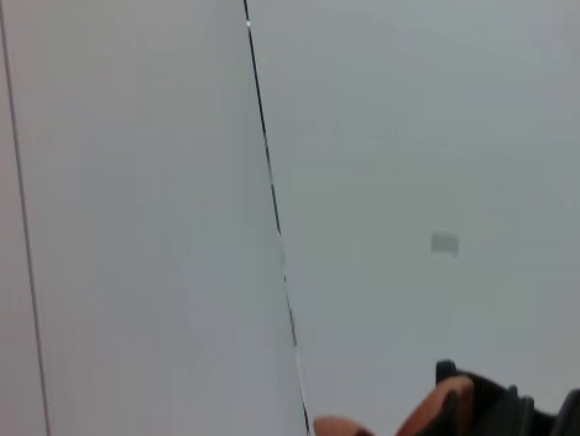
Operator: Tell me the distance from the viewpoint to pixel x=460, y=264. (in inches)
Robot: approximately 33.6in
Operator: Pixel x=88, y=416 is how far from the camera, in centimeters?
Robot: approximately 62.0cm
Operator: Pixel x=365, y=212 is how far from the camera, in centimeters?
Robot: approximately 89.2cm
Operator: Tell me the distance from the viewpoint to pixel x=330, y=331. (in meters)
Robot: approximately 0.915m
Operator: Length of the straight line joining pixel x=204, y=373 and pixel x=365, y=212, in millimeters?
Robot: approximately 270mm
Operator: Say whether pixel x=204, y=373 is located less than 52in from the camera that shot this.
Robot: yes
